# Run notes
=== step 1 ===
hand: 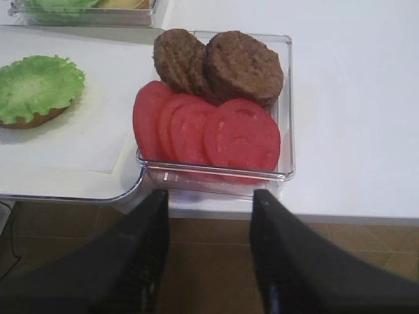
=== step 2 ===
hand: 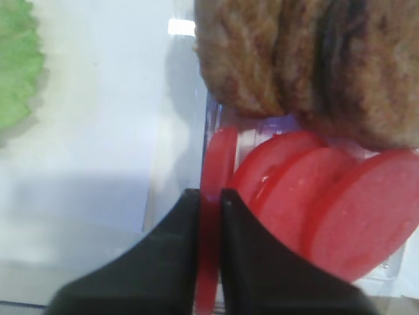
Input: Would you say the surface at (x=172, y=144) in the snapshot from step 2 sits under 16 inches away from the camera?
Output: yes
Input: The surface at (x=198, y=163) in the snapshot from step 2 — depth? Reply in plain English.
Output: Depth: 7.6 inches.
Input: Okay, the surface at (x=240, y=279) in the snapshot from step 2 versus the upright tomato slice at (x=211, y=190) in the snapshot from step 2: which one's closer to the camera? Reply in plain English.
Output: It looks like the surface at (x=240, y=279) in the snapshot from step 2 is nearer.
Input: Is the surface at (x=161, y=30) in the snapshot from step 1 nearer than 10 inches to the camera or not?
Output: no
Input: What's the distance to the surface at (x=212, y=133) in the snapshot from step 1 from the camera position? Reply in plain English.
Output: Somewhere near 11.3 inches.
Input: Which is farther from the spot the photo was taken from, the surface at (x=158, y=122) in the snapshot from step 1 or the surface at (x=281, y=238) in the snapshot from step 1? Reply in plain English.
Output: the surface at (x=158, y=122) in the snapshot from step 1
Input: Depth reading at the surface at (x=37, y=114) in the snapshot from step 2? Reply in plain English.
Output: It's about 7.5 inches away.
